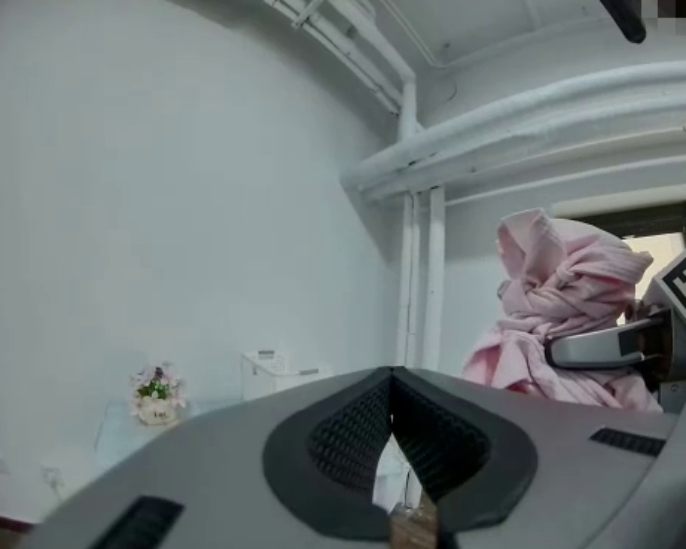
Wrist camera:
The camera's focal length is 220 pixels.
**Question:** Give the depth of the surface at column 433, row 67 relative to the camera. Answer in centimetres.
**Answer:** 148.4 cm

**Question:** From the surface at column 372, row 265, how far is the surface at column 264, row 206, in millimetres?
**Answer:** 934 mm

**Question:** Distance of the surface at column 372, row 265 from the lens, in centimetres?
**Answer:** 176.8 cm

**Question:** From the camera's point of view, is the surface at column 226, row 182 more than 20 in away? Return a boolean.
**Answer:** True

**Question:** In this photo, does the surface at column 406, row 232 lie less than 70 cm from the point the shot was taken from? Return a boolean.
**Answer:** False

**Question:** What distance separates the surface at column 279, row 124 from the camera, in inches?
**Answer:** 48.1 in

